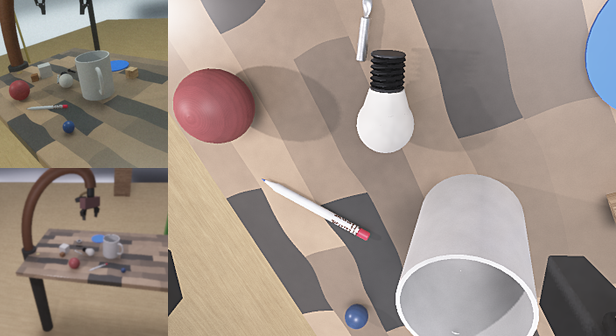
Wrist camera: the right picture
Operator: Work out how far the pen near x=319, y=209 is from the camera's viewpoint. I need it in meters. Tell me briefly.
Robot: In camera coordinates, the pen near x=319, y=209 has a depth of 0.359 m.
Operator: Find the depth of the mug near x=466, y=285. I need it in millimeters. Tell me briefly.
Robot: Measured from the camera, the mug near x=466, y=285 is 318 mm away.
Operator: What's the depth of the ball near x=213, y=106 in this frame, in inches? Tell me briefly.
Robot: The range from the camera to the ball near x=213, y=106 is 11.0 in.
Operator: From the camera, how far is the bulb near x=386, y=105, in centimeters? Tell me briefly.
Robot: The bulb near x=386, y=105 lies at roughly 26.4 cm from the camera.
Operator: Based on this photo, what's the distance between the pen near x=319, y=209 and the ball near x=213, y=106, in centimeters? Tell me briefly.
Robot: Going straight from the pen near x=319, y=209 to the ball near x=213, y=106 covers 13.5 cm.
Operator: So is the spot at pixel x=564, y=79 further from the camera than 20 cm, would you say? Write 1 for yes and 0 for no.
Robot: 1
